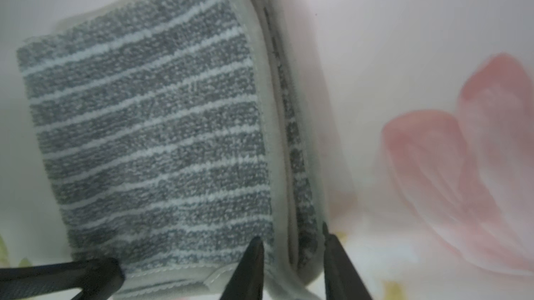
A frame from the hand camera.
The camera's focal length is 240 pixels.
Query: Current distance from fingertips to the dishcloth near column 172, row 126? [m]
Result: 0.08
